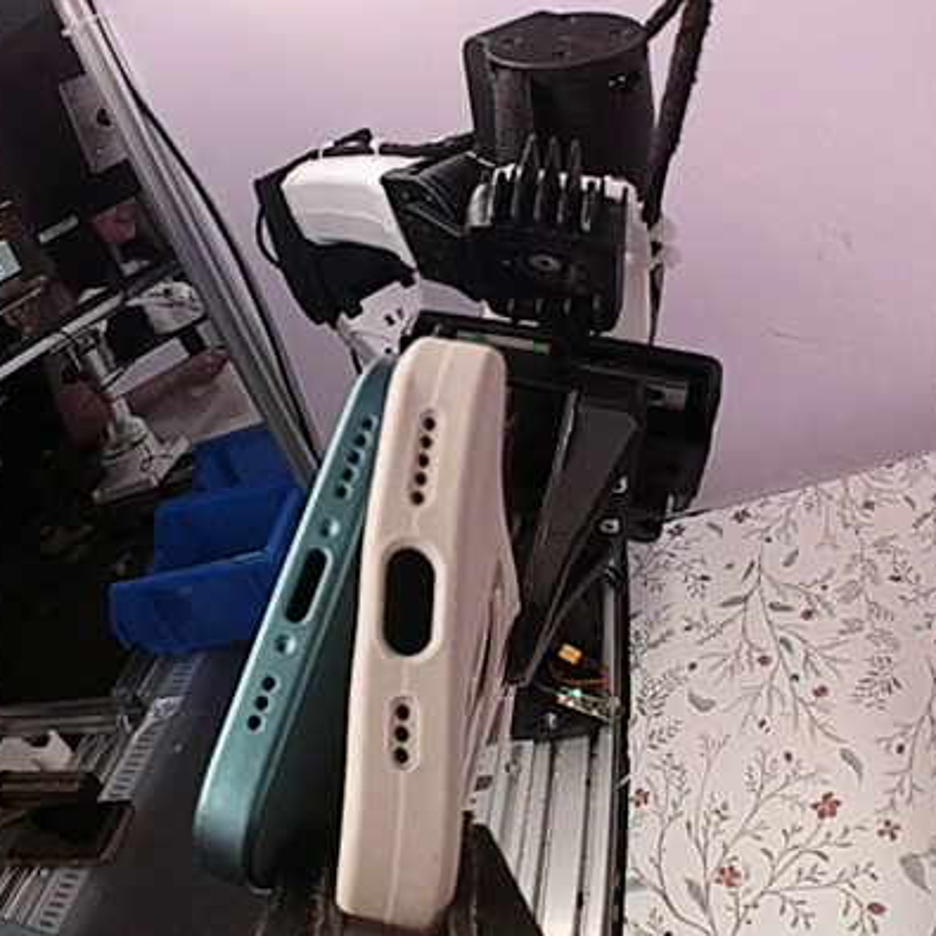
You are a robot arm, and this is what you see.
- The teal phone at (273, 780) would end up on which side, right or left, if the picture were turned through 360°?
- left
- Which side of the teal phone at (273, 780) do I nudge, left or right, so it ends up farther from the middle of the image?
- right
